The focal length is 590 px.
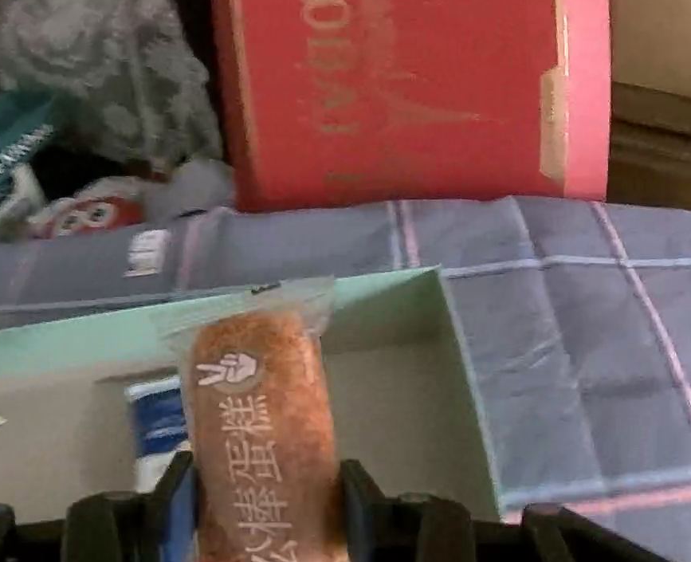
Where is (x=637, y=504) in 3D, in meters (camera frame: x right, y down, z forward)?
(0.149, 0.106, 0.255)

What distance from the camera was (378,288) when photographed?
319 millimetres

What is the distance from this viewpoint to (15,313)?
1.356ft

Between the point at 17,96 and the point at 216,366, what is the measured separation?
103.7 centimetres

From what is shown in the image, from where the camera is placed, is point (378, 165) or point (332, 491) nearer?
point (332, 491)

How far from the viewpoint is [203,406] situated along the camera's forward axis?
0.417 ft

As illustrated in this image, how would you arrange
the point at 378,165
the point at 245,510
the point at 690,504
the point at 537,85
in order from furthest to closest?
the point at 378,165
the point at 537,85
the point at 690,504
the point at 245,510

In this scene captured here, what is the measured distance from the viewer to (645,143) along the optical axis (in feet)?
1.770

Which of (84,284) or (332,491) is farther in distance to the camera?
(84,284)

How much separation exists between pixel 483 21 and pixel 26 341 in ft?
1.412

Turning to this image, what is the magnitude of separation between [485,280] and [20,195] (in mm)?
809

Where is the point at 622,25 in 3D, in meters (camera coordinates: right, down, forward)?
(0.285, -0.259, 0.515)

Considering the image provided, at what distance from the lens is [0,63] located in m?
0.947

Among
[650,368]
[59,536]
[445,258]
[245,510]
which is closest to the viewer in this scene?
[59,536]

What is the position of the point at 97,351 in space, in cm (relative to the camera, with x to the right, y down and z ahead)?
(-15.1, 4.2, 34.0)

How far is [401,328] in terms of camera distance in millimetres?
333

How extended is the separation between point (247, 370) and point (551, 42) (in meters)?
0.445

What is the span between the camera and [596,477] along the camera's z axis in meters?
0.269

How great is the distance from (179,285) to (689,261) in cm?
37.1

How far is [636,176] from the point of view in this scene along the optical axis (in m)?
0.560

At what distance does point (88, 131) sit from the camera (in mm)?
990

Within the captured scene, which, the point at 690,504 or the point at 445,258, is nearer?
the point at 690,504

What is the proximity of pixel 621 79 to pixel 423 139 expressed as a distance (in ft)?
0.797
